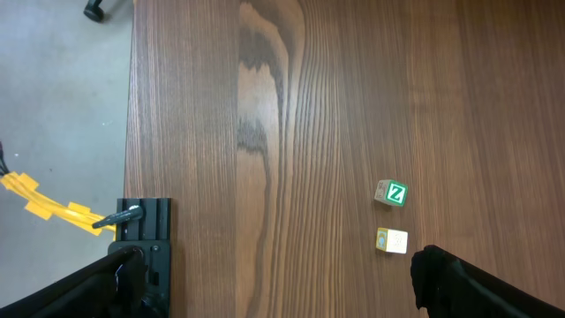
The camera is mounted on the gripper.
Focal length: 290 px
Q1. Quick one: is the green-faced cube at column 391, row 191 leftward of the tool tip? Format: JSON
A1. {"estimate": false}

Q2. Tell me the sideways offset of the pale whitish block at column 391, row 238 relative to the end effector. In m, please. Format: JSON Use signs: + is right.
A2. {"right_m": 0.149}

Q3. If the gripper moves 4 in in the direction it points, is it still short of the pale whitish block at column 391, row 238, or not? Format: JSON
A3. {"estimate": true}

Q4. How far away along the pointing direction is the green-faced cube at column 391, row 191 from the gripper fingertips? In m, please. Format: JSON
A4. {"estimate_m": 0.268}

